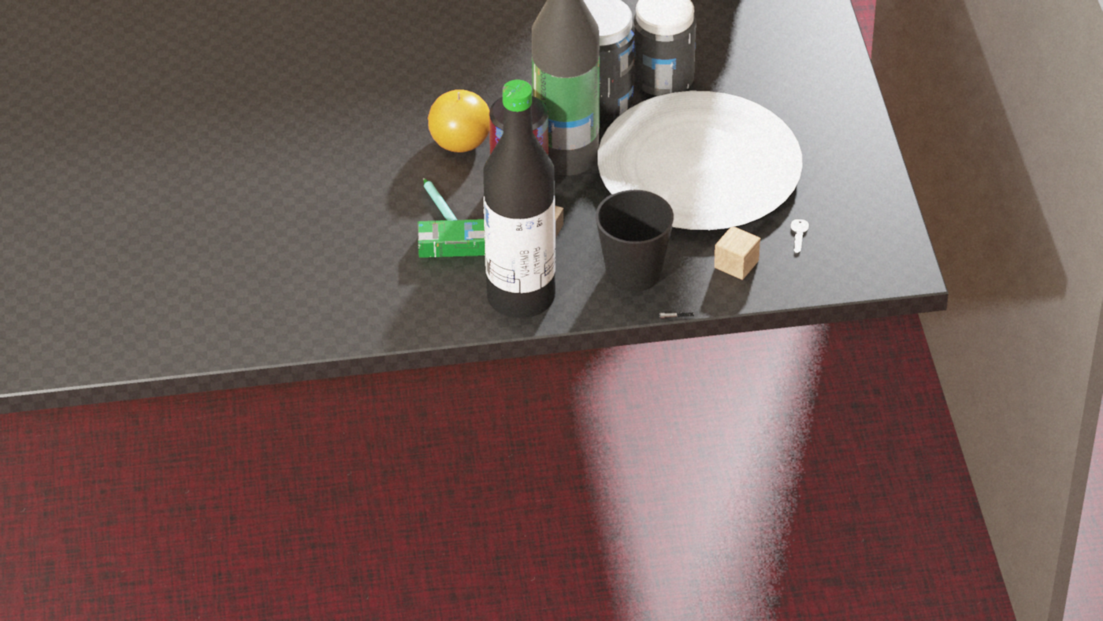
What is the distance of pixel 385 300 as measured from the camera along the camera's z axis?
3433 millimetres

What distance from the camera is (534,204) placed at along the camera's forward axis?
129.74 inches

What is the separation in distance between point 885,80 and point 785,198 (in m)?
1.004

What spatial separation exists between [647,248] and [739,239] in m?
0.124

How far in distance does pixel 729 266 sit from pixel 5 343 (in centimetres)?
80.2

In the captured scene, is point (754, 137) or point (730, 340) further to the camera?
point (730, 340)

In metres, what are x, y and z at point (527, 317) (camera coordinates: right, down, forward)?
(-0.026, 0.007, 3.413)

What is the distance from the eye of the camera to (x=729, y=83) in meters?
3.684

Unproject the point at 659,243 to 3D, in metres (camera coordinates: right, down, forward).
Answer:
(0.117, -0.073, 3.384)

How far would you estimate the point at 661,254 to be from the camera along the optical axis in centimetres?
340.8

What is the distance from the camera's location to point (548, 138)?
3.540m

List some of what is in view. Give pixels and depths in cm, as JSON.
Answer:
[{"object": "jar", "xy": [664, 46], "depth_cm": 360.5}, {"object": "cup", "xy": [634, 237], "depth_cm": 346.4}]

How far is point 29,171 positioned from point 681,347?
1142mm

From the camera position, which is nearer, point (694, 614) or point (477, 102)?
point (477, 102)

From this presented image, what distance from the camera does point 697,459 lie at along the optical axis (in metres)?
4.234

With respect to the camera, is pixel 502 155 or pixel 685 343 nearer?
pixel 502 155

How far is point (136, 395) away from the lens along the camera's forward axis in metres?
3.365

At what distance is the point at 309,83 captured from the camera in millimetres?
3690
